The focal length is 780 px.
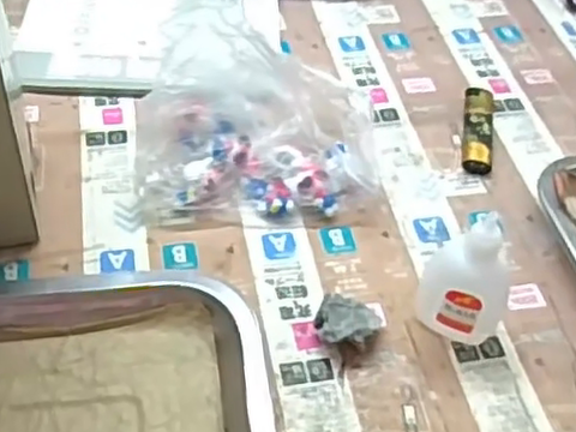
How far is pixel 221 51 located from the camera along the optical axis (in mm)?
466

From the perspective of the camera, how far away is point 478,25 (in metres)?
0.629

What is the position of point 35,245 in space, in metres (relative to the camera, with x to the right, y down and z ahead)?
(-0.147, 0.017, 0.451)

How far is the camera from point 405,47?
606 mm

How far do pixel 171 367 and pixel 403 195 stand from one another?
191 mm

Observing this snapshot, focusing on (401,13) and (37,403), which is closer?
(37,403)

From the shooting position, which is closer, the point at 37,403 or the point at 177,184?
the point at 37,403

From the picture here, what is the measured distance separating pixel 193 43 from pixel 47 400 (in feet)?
0.724

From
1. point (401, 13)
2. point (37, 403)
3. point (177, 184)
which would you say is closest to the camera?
point (37, 403)

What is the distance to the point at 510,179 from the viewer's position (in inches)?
20.56

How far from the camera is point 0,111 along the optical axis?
0.374m

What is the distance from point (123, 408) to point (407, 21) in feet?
1.273

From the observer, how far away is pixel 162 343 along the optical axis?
1.351 ft

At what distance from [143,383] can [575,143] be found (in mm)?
341

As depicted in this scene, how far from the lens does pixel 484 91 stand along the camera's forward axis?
0.556 m

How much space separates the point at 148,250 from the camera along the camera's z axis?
1.500 ft

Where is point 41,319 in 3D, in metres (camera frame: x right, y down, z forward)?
(-0.131, 0.055, 0.416)

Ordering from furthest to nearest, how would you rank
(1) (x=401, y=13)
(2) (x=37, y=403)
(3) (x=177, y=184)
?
(1) (x=401, y=13), (3) (x=177, y=184), (2) (x=37, y=403)

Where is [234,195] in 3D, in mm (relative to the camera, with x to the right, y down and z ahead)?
(-33, -14, 482)

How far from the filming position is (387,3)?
2.097 feet

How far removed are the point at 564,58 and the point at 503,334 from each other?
272 millimetres

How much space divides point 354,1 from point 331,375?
34.3 centimetres
